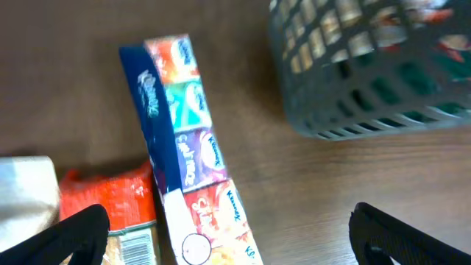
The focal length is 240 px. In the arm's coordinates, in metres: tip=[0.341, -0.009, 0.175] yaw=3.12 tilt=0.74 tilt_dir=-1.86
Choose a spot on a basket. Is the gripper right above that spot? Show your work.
Basket: pixel (373, 54)
Going straight down, the gripper lands at: (201, 205)
Error right in the image ≈ 0.101 m
Error up in the image ≈ 0.103 m
Image right, in the arm's axes = (cos(yaw), sin(yaw)) = (cos(3.12), sin(3.12)) = (-1.000, 0.022)
Image up, in the arm's axes = (-sin(yaw), cos(yaw)) = (-0.022, -1.000)
Move = error right × image right + error up × image up = 0.101 × (-1.000, 0.022) + 0.103 × (-0.022, -1.000) = (-0.103, -0.101) m
New position = tip + move = (0.341, -0.009) + (-0.103, -0.101) = (0.238, -0.110) m
Length of the move = √((-0.103)² + (-0.101)²) = 0.144 m
Lined up (within 0.02 m)? 0.144 ≥ 0.02, so no
